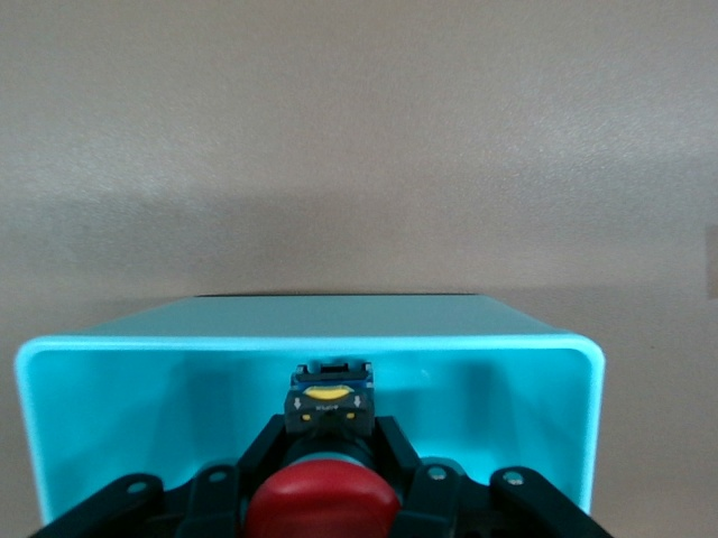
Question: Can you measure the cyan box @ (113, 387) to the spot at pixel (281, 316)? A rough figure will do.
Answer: 0.06 m

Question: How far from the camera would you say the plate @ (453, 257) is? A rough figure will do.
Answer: Plate not visible

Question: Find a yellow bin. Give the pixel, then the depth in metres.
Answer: Can't see any yellow bin

